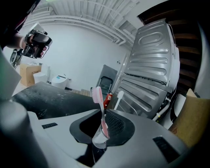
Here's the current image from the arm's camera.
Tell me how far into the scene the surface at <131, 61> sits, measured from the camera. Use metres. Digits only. 0.51
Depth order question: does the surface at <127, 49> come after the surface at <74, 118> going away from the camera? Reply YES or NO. YES.
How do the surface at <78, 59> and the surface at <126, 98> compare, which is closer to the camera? surface at <126, 98>
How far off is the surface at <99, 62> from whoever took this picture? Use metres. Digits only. 1.82
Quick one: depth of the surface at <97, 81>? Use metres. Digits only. 1.98
